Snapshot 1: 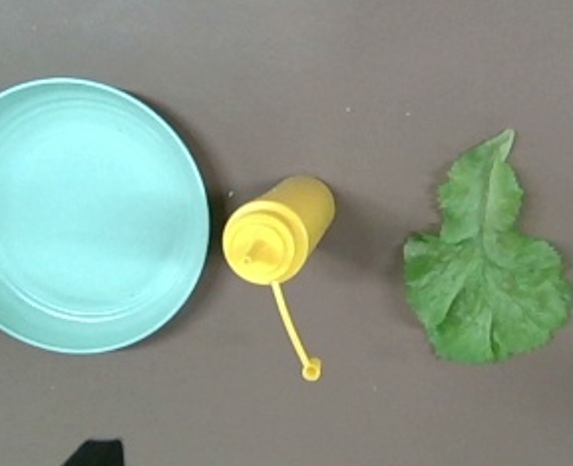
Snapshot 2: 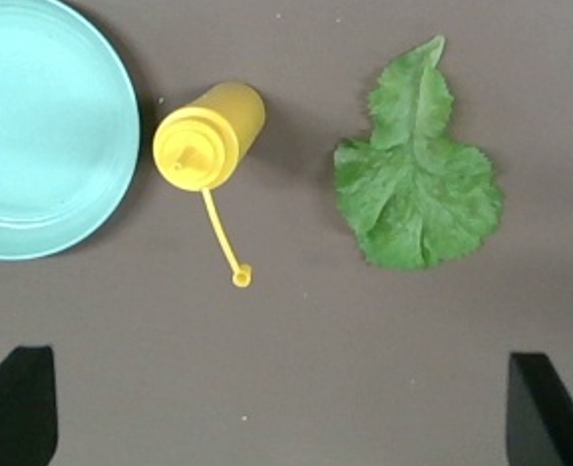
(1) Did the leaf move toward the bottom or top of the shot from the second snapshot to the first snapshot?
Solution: bottom
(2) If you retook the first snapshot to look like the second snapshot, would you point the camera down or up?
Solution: down
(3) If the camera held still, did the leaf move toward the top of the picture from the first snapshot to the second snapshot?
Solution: yes
